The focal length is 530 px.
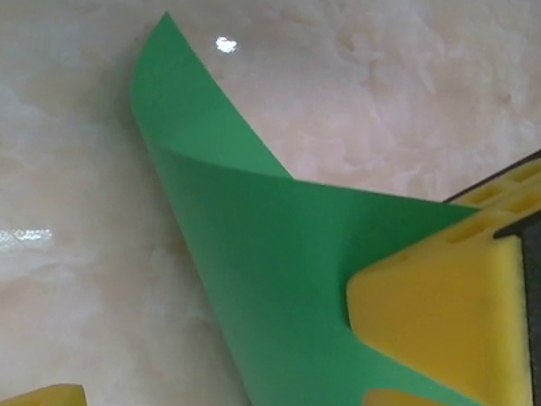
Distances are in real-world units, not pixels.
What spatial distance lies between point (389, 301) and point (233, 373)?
140 millimetres

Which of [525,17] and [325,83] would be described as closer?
[325,83]

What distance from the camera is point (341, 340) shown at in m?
0.131

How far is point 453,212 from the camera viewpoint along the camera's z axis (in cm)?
11.4

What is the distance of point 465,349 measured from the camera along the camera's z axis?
0.313 ft

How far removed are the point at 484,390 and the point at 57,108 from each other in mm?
163

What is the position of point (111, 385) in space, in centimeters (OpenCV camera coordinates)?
(-6.2, 7.1, 19.7)

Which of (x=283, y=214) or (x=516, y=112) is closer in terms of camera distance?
(x=283, y=214)

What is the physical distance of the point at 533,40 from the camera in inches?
15.75

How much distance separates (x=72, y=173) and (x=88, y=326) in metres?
0.058

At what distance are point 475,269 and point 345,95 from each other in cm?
19.8

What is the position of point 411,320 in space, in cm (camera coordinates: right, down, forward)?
(2.8, 2.3, 10.6)

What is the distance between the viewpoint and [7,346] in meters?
0.173

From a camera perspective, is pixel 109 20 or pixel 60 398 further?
pixel 109 20

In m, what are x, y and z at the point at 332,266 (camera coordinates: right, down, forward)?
(0.014, 0.015, 0.125)

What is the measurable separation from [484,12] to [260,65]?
0.195 metres

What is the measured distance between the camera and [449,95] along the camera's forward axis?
33.5cm

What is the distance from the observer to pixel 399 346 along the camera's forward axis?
4.30 inches

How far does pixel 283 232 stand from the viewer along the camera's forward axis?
127mm

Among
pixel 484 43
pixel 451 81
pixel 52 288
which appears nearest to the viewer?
pixel 52 288

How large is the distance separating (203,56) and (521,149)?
0.263 m

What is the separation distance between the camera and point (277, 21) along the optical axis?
0.251m

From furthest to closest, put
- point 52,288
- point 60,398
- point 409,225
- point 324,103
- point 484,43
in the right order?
1. point 484,43
2. point 324,103
3. point 52,288
4. point 409,225
5. point 60,398
